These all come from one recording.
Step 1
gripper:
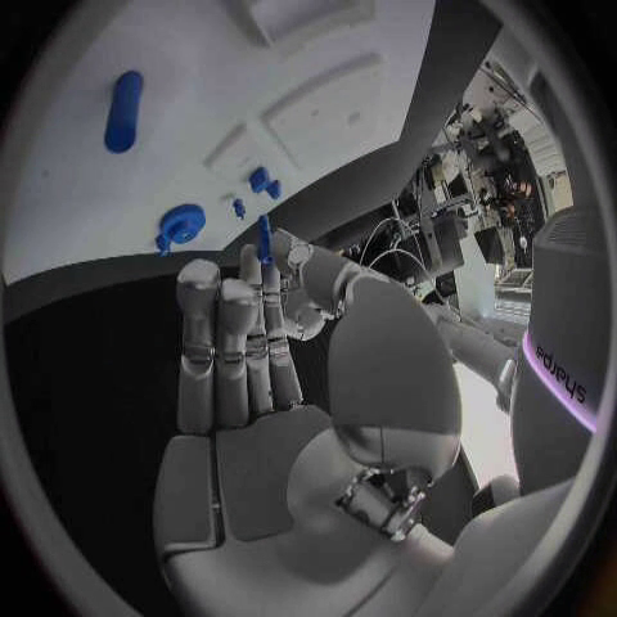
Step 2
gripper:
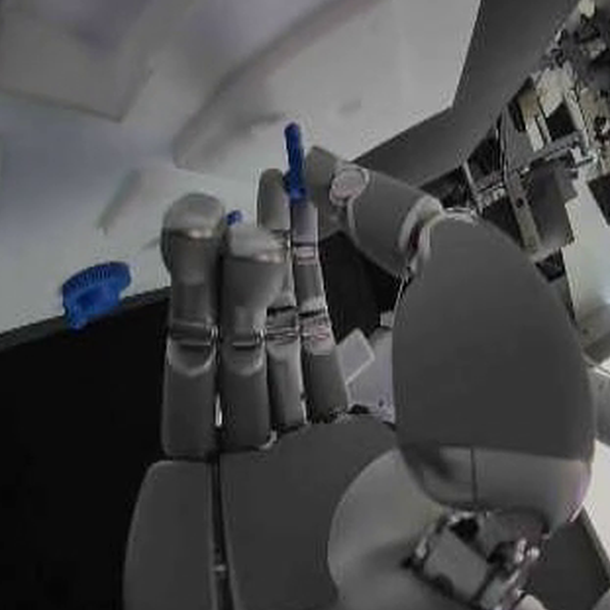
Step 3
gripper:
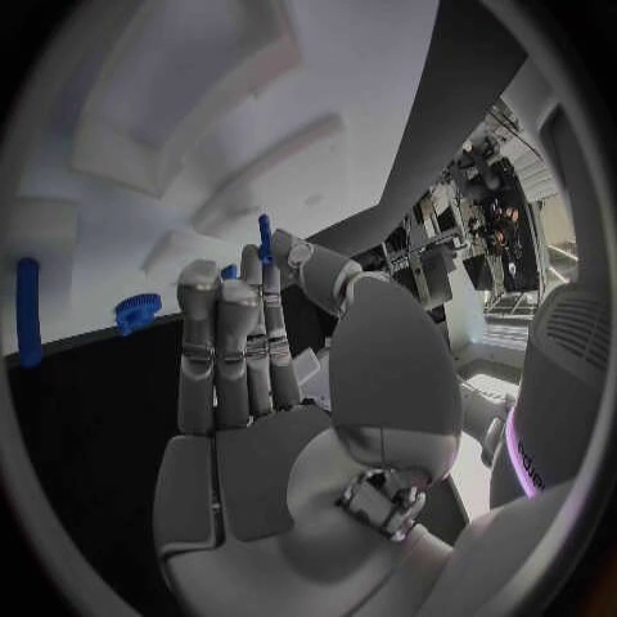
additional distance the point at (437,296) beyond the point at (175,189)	97.9 cm
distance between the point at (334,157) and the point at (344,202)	7.9 cm
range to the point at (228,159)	7.1 cm
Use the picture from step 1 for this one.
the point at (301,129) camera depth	13.7 cm
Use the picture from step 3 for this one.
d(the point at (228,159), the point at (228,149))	0.6 cm
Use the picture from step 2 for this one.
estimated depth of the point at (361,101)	13.1 cm
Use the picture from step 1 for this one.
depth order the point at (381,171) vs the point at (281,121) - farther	The point at (381,171)
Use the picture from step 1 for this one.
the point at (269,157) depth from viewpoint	16.3 cm
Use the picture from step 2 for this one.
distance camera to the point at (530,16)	7.9 cm
